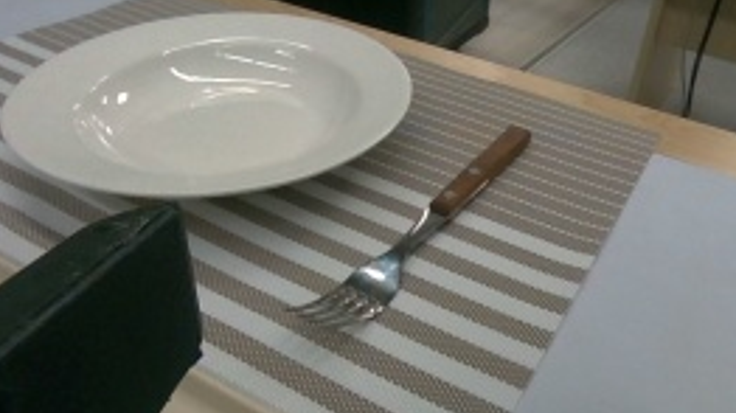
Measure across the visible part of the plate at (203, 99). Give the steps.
Actual span ≈ 20.8 cm
Edges: (0, 123), (412, 86)
Span in pixels = √((412 - 0)² + (123 - 86)²) = 414 px
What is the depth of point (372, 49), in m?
0.392
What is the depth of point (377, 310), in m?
0.267
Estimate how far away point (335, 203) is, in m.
0.324
